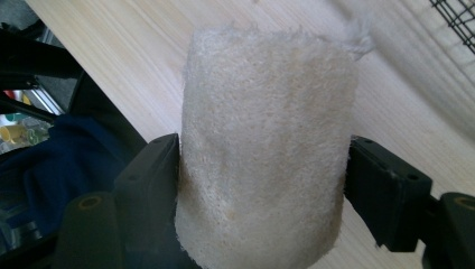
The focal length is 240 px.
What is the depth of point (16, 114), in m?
1.255
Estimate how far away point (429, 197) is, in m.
0.067
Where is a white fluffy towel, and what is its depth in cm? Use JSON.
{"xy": [271, 81], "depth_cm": 6.6}
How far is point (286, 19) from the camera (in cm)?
15.8
